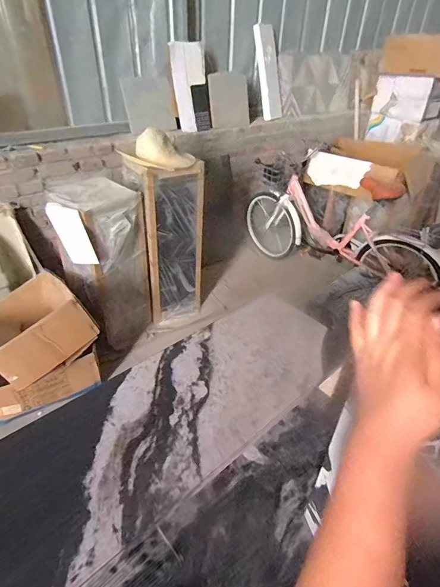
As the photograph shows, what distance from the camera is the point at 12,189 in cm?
178.6

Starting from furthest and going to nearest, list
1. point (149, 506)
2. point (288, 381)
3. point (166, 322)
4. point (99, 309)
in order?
point (166, 322) → point (99, 309) → point (288, 381) → point (149, 506)

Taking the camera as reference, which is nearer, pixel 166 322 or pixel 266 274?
pixel 166 322

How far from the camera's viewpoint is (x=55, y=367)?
1447 mm

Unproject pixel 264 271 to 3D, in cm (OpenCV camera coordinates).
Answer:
(32.2, -15.8, 257.3)

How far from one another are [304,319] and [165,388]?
0.353 metres

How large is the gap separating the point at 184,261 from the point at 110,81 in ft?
3.476

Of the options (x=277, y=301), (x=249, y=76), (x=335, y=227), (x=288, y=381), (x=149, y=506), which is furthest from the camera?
(x=335, y=227)

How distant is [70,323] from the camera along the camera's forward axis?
55.28 inches

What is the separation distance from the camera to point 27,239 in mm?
1839

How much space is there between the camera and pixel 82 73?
1.859 metres

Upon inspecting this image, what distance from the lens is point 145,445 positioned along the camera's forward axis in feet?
1.811

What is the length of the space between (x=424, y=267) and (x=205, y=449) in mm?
2011

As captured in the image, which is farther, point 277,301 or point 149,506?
point 277,301

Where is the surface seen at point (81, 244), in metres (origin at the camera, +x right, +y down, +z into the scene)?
(-0.593, -0.210, 1.514)

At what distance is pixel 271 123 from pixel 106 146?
117.4 cm

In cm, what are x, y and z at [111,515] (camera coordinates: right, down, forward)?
(-14.5, 29.6, 47.3)

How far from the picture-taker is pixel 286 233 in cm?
251.9

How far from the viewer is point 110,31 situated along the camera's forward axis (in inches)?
71.75

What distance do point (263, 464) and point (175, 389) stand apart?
0.251m

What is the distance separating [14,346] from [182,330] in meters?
0.917

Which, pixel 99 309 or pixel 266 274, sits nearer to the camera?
pixel 99 309

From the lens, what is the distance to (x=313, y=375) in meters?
0.684
